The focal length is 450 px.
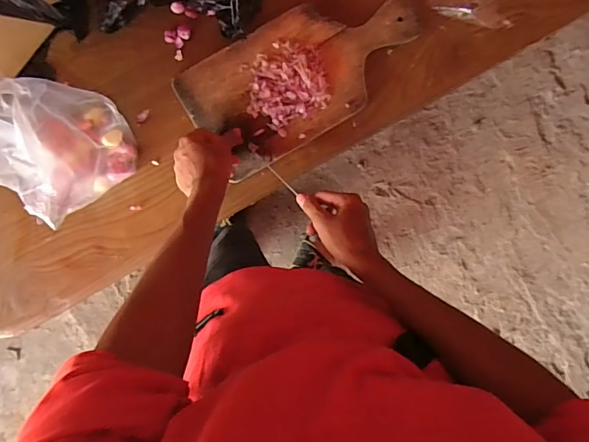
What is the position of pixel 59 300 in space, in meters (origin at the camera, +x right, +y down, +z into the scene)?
(-0.324, 0.109, 0.613)

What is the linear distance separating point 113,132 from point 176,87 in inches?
4.16

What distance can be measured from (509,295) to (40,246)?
130.4 centimetres

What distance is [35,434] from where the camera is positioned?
0.799 ft

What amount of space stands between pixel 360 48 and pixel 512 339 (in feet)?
3.866

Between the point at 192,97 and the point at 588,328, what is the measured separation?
1.429 meters

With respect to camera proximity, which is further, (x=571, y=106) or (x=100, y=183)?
(x=571, y=106)

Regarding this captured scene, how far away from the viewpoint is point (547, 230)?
1401 mm

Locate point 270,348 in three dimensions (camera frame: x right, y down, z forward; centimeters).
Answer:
(-1.9, 9.9, 35.2)

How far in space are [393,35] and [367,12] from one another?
1.95 inches

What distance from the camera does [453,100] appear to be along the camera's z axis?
136.7cm

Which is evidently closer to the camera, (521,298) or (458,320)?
(458,320)

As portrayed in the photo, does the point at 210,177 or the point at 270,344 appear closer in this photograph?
the point at 270,344

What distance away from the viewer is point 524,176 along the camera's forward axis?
1378 millimetres

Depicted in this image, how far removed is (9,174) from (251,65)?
325mm

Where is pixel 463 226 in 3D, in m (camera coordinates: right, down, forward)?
(0.525, 0.015, 1.397)

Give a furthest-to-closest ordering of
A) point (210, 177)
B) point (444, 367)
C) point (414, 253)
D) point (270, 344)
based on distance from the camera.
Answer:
point (414, 253) > point (210, 177) > point (444, 367) > point (270, 344)

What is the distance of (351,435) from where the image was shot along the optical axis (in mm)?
272

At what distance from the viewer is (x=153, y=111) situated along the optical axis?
0.611 meters

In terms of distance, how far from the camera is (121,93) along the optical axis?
0.616 meters

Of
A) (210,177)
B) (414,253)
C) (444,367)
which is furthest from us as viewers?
(414,253)

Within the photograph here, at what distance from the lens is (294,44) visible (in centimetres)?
61.0

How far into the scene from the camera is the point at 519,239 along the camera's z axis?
1.403 metres
